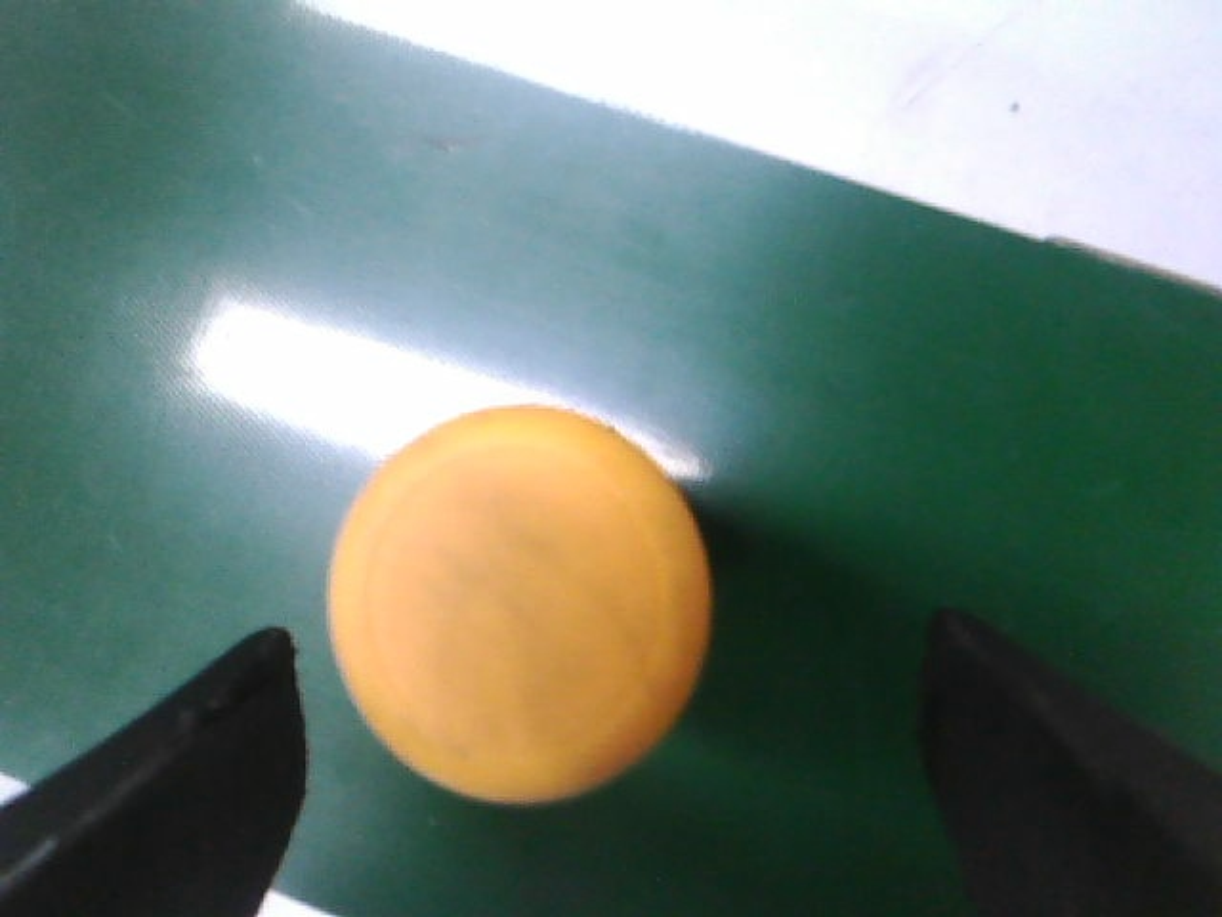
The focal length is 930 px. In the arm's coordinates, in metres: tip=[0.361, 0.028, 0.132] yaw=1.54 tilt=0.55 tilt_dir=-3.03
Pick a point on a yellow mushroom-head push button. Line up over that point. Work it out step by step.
Yellow mushroom-head push button: at (518, 602)
Going straight down, the gripper lands at: (623, 693)
Gap right in the picture ≈ -0.010 m
Gap up in the picture ≈ 0.011 m
Picture right, in the arm's axes = (cos(yaw), sin(yaw)) = (cos(1.54), sin(1.54)) = (0.031, 1.000)
Picture up, in the arm's axes = (-sin(yaw), cos(yaw)) = (-1.000, 0.031)
Move = gap right × picture right + gap up × picture up = -0.010 × (0.031, 1.000) + 0.011 × (-1.000, 0.031) = (-0.011, -0.010) m
Goal = tip + move = (0.361, 0.028) + (-0.011, -0.010) = (0.350, 0.018) m
Length of the move = √((-0.011)² + (-0.010)²) = 0.015 m
Lined up before the move (within 0.02 m)? 0.015 < 0.02, so yes
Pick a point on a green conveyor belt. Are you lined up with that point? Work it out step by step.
Green conveyor belt: at (900, 440)
Going straight down, the gripper lands at: (623, 693)
Gap right in the picture ≈ 0.046 m
Gap up in the picture ≈ 0.037 m
Picture right, in the arm's axes = (cos(yaw), sin(yaw)) = (cos(1.54), sin(1.54)) = (0.031, 1.000)
Picture up, in the arm's axes = (-sin(yaw), cos(yaw)) = (-1.000, 0.031)
Move = gap right × picture right + gap up × picture up = 0.046 × (0.031, 1.000) + 0.037 × (-1.000, 0.031) = (-0.036, 0.047) m
Goal = tip + move = (0.361, 0.028) + (-0.036, 0.047) = (0.325, 0.075) m
Length of the move = √((-0.036)² + 0.047²) = 0.059 m
Lined up (within 0.02 m)? 0.059 ≥ 0.02, so no
